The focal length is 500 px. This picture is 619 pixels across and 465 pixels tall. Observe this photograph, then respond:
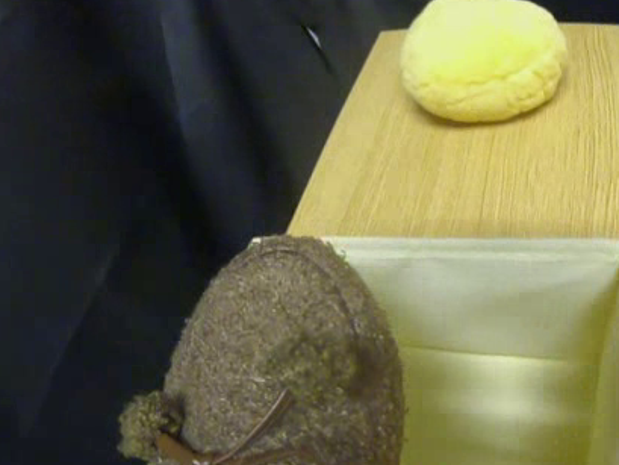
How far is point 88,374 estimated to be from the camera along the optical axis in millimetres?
653

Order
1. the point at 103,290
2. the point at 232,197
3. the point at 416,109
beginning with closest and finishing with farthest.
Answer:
the point at 416,109 < the point at 103,290 < the point at 232,197

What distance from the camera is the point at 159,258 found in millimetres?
789

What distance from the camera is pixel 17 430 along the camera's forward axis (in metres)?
0.539

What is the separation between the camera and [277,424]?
0.112 metres

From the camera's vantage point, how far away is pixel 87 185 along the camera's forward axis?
2.186 ft

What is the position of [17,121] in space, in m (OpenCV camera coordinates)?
(-0.386, -0.173, 0.559)

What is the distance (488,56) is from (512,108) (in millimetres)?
61

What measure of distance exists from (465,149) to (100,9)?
0.597 metres

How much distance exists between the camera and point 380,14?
0.792 m

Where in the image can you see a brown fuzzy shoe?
(274,408)

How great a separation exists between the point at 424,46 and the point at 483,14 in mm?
69

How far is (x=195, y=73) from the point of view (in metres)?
0.780

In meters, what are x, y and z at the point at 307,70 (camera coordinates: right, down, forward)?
(-0.009, -0.350, 0.891)

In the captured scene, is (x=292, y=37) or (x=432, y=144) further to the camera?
(x=292, y=37)

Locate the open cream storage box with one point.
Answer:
(615, 393)

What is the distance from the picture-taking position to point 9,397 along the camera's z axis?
540 mm

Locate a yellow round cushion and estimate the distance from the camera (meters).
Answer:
(483, 56), 0.406 meters

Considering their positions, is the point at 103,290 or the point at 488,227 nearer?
the point at 488,227

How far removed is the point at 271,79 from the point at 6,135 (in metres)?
0.484
